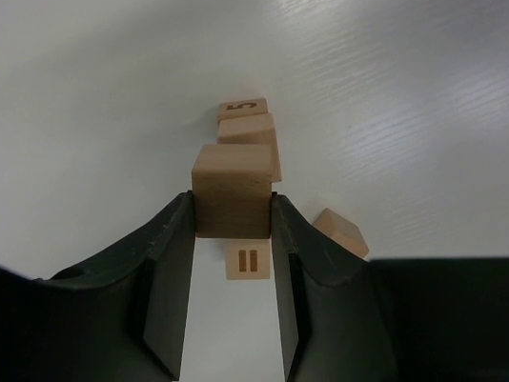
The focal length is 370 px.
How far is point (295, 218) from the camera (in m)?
0.11
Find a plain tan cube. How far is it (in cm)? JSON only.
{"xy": [230, 174], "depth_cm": 13.4}
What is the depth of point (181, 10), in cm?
21.6
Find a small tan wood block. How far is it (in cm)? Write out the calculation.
Location: (329, 222)
Edges: (319, 215), (368, 249)
Apparent span = sqrt((368 - 319)**2 + (249 - 215)**2) = 60 px
True span ~ 3.9 cm
Depth = focal length * true span / apparent span = 370 * 3.9 / 60 = 24.1 cm
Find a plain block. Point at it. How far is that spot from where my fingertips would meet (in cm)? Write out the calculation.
Where the fingertips would meet: at (232, 200), depth ~ 14.9 cm
Plain block: at (234, 110), depth ~ 21.9 cm
Forward = object depth - fingertip depth = 21.9 - 14.9 = 7.0 cm
Right of the fingertips ~ -0.2 cm
Down from the fingertips ~ -4.4 cm
Straight-line distance = sqrt(forward**2 + right**2 + down**2) = sqrt(7.0**2 + (-0.2)**2 + (-4.4)**2) = 8.3 cm
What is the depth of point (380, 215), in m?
0.27
